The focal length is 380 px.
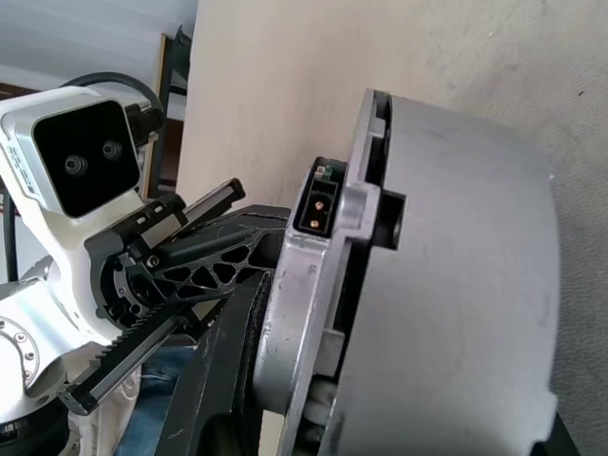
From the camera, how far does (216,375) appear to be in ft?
0.217

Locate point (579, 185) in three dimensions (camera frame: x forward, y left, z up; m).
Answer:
(0.090, -0.068, 0.010)

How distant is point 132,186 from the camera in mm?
161

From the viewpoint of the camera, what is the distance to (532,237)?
6.2 centimetres

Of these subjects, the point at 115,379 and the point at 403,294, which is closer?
the point at 403,294

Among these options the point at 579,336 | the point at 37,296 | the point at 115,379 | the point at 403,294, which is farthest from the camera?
the point at 37,296

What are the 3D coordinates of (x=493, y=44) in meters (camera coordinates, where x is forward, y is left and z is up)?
(0.114, -0.059, 0.056)

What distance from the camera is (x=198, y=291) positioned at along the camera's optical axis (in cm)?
13.4

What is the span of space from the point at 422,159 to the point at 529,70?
0.206 feet

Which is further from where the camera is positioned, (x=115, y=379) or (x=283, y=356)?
(x=115, y=379)

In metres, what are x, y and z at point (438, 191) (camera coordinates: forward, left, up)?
(0.064, -0.024, 0.006)

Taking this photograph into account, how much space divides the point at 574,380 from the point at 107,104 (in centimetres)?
17.3

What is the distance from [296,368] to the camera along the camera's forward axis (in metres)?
0.064

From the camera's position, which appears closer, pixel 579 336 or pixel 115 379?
pixel 579 336

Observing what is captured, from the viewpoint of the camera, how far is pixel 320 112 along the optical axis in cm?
20.7

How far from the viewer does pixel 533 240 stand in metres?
0.061

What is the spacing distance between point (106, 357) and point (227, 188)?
86 millimetres

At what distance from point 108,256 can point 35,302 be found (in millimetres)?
86

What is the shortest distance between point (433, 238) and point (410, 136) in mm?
22

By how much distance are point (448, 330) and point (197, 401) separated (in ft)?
0.141

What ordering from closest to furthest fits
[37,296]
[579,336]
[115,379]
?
1. [579,336]
2. [115,379]
3. [37,296]

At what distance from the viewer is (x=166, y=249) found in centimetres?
13.7

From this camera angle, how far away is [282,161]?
240 mm
